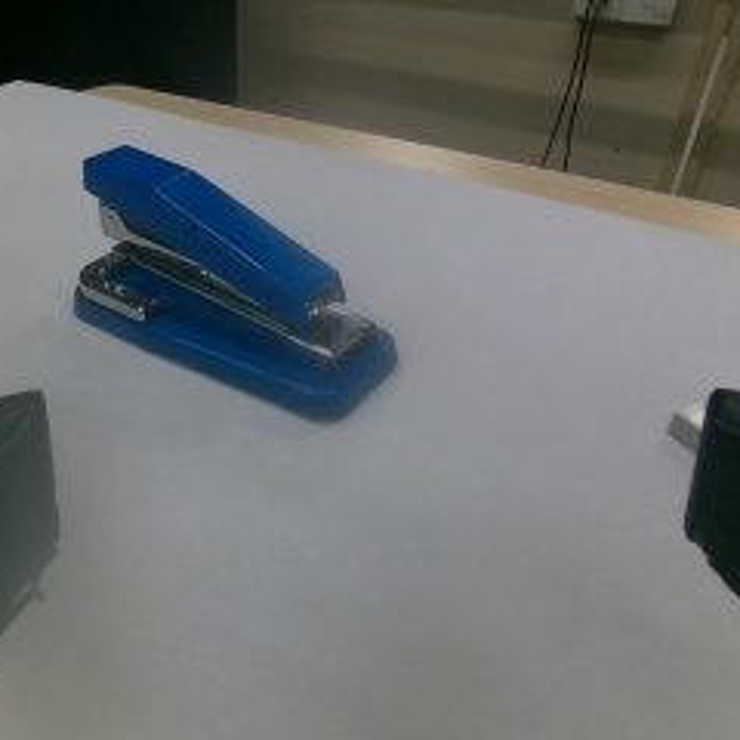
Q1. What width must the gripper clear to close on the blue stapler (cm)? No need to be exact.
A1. 6 centimeters

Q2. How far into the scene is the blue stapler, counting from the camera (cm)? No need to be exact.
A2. 25 centimeters

